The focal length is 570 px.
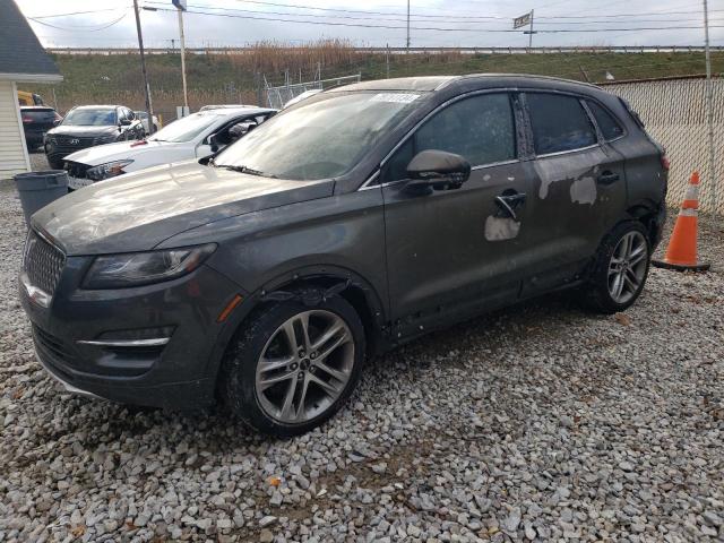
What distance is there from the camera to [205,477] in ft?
8.63

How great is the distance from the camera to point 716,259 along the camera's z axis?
6.41 meters

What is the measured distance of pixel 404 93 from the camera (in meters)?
3.47

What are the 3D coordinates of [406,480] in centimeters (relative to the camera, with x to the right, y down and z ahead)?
(21, 97, 264)

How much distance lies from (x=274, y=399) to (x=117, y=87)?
2180 inches

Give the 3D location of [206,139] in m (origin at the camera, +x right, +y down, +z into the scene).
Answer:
(-2.16, -1.83, 7.88)

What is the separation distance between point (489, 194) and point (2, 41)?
55.4 feet

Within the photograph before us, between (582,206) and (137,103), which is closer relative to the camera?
(582,206)

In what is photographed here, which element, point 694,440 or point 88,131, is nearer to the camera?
point 694,440

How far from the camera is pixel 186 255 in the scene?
246 centimetres

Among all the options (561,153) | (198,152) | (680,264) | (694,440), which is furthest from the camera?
(198,152)

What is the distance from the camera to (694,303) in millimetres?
4938

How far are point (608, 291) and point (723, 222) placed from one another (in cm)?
496

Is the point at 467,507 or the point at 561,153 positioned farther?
the point at 561,153

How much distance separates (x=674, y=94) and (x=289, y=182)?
8.37 m

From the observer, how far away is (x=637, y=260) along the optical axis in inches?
181

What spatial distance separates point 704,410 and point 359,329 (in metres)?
2.07

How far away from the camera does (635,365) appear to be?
3.79 metres

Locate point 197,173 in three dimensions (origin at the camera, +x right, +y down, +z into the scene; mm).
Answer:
(-1008, -599, 3479)

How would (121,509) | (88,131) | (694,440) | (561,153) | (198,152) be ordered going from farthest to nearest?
(88,131), (198,152), (561,153), (694,440), (121,509)

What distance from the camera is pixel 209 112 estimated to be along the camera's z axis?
8555 mm

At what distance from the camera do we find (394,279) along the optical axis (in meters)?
3.10

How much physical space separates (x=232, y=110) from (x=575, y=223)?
608 cm
